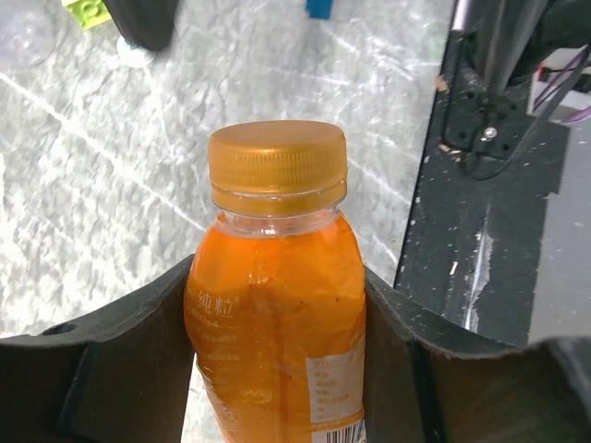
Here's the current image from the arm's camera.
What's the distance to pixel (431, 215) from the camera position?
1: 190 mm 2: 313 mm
2
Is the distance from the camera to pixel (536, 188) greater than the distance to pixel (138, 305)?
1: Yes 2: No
1
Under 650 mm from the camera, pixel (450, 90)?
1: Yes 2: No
1
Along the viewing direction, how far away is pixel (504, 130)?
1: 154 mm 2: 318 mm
2
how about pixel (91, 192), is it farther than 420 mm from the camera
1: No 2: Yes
1
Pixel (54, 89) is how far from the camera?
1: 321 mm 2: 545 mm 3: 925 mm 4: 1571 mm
1
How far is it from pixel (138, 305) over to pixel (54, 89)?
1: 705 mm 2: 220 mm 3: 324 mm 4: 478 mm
3
